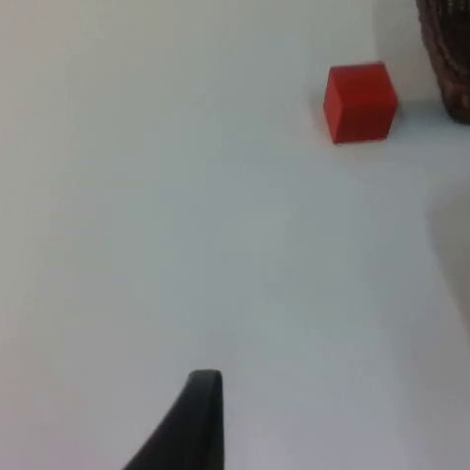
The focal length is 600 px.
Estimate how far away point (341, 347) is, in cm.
43.5
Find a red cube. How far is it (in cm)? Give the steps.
Pixel: (359, 100)
Endpoints: (357, 65), (364, 140)
Apparent size = sqrt((364 - 357)**2 + (140 - 65)**2) = 75 px
Real size ~ 6.5 cm
Distance from the camera = focal length * real size / apparent size = 600 * 6.5 / 75 = 52.0 cm
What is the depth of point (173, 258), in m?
0.475
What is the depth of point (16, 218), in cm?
49.3
